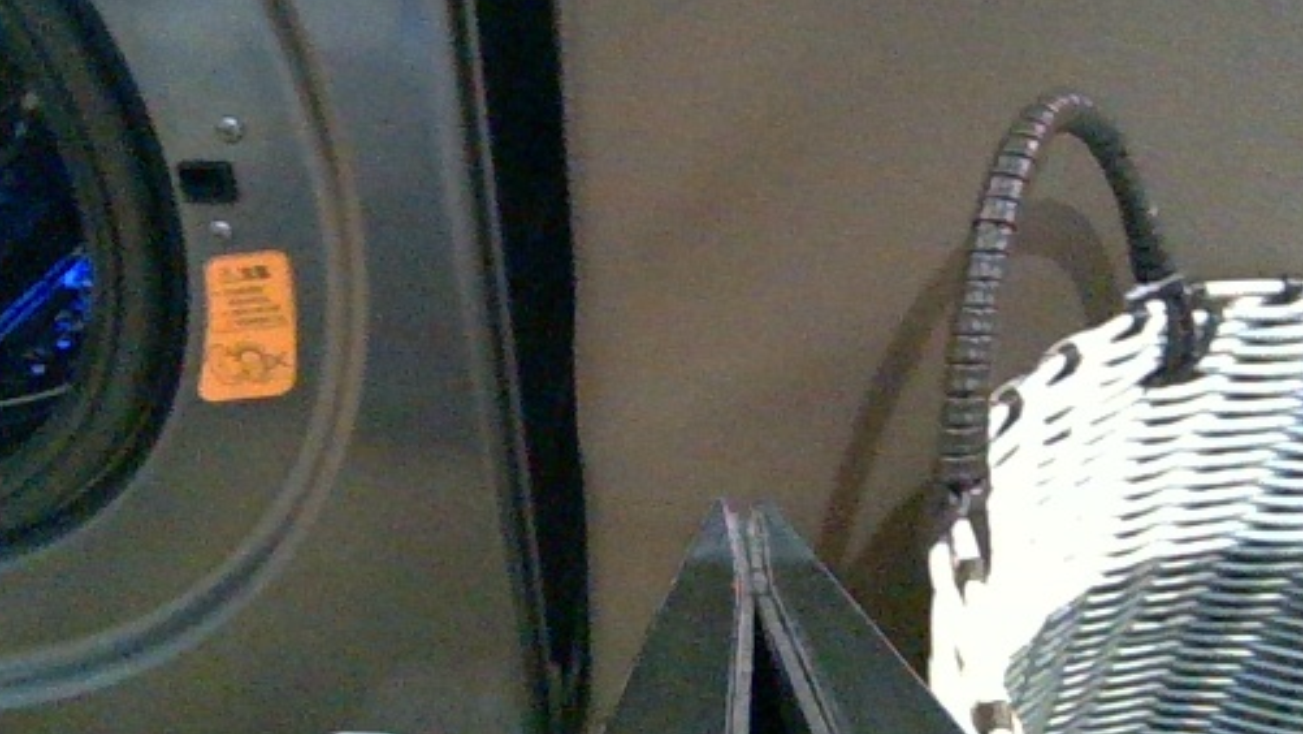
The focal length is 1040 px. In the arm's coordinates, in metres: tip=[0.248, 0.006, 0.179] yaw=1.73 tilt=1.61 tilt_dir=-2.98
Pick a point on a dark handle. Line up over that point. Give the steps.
Dark handle: at (994, 235)
Going straight down, the gripper lands at: (708, 525)
Offset right in the picture ≈ 0.067 m
Offset up in the picture ≈ 0.118 m
Picture right, in the arm's axes = (cos(yaw), sin(yaw)) = (cos(1.73), sin(1.73)) = (-0.159, 0.987)
Picture up, in the arm's axes = (-sin(yaw), cos(yaw)) = (-0.987, -0.159)
Move = offset right × picture right + offset up × picture up = 0.067 × (-0.159, 0.987) + 0.118 × (-0.987, -0.159) = (-0.127, 0.047) m
Goal = tip + move = (0.248, 0.006) + (-0.127, 0.047) = (0.121, 0.053) m
Length of the move = √((-0.127)² + 0.047²) = 0.135 m
Lined up already (within 0.02 m)? 0.135 ≥ 0.02, so no
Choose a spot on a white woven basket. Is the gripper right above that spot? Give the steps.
White woven basket: at (1252, 519)
Going straight down, the gripper lands at: (708, 525)
Offset right in the picture ≈ 0.188 m
Offset up in the picture ≈ 0.182 m
Picture right, in the arm's axes = (cos(yaw), sin(yaw)) = (cos(1.73), sin(1.73)) = (-0.159, 0.987)
Picture up, in the arm's axes = (-sin(yaw), cos(yaw)) = (-0.987, -0.159)
Move = offset right × picture right + offset up × picture up = 0.188 × (-0.159, 0.987) + 0.182 × (-0.987, -0.159) = (-0.210, 0.157) m
Goal = tip + move = (0.248, 0.006) + (-0.210, 0.157) = (0.038, 0.163) m
Length of the move = √((-0.210)² + 0.157²) = 0.262 m
Lined up (within 0.02 m)? 0.262 ≥ 0.02, so no
